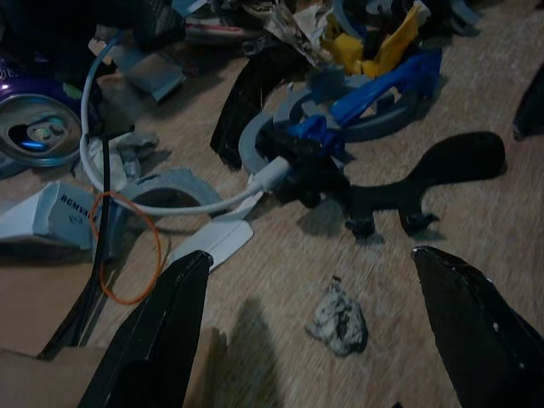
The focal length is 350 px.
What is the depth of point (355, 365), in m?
0.117
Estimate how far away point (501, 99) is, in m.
0.189
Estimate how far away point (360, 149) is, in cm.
18.7
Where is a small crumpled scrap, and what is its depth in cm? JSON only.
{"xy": [337, 316], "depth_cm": 12.7}
